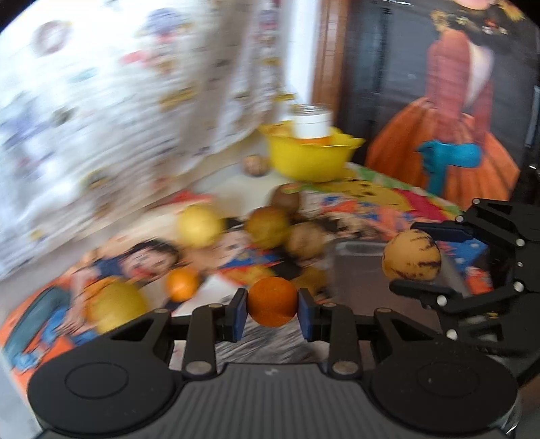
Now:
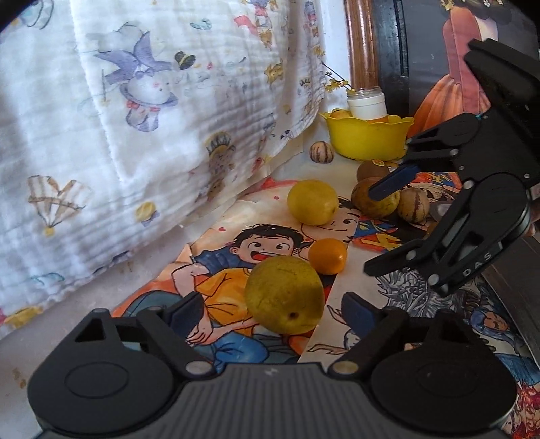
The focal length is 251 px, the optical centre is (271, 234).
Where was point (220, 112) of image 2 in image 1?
[99, 152]
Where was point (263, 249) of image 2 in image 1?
[142, 265]
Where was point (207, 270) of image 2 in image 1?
[94, 276]
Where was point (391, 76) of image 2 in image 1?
[361, 91]
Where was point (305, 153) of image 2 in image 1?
[240, 165]
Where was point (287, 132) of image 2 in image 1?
[205, 149]
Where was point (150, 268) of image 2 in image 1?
[57, 268]
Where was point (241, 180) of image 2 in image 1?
[138, 199]
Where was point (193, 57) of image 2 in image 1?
[71, 111]
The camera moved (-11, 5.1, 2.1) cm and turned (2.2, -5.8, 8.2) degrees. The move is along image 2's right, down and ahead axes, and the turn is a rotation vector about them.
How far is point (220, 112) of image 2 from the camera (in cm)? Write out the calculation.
Same point in image 1: (99, 152)
Lens distortion: too large to triangulate
Depth: about 17.9 cm
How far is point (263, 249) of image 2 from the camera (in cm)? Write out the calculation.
Same point in image 1: (142, 265)
Lens distortion: too large to triangulate
Depth: about 26.5 cm
